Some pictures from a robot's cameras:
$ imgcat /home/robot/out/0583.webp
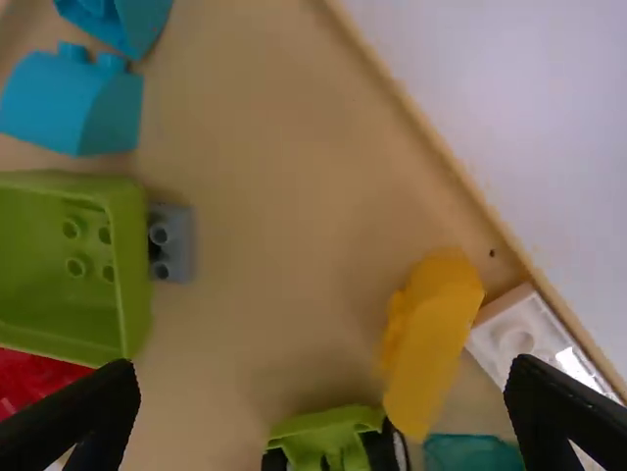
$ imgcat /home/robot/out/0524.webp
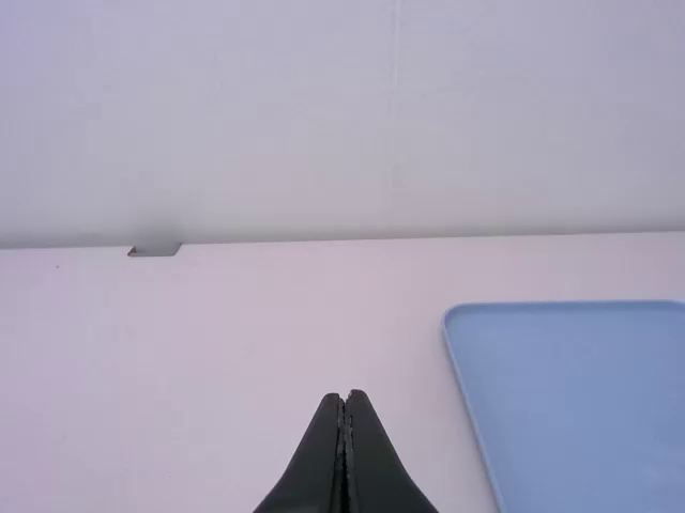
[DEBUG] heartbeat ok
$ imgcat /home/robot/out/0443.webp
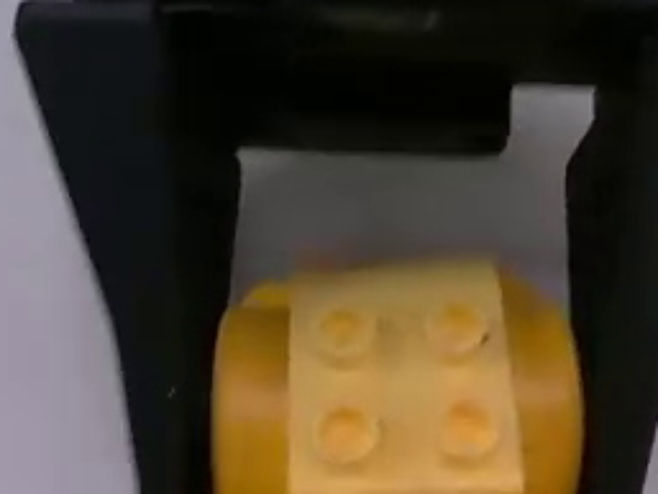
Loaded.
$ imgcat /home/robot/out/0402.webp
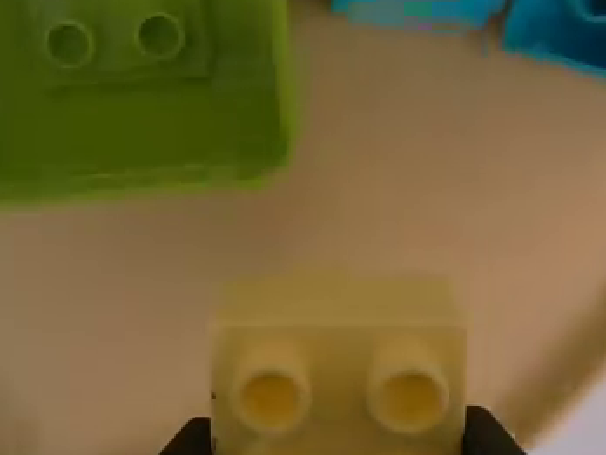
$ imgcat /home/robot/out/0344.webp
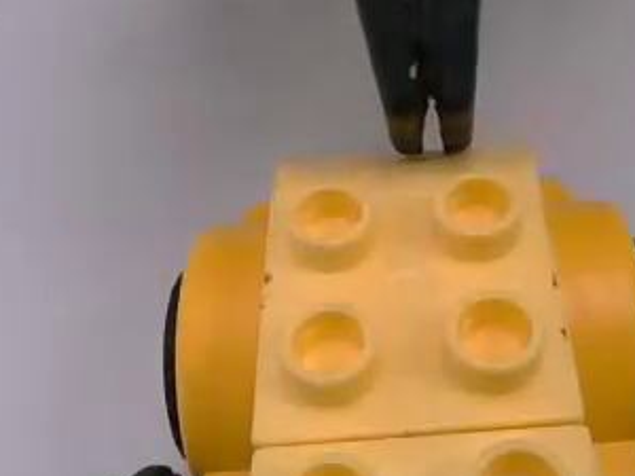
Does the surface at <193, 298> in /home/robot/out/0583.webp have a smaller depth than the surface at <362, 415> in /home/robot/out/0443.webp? no
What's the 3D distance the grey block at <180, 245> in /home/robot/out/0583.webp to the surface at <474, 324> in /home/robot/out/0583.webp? 12.3 cm
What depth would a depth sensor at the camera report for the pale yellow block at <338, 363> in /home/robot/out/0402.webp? 9.0 cm
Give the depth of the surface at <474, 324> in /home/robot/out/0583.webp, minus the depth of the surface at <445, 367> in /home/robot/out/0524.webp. -22.7 cm
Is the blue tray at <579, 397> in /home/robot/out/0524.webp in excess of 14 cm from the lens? yes
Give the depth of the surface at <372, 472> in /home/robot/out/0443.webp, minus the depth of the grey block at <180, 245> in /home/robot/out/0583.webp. -2.8 cm
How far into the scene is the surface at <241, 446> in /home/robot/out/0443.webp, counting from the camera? 14.1 cm
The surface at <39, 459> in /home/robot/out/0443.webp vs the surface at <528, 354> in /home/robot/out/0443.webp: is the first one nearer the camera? no
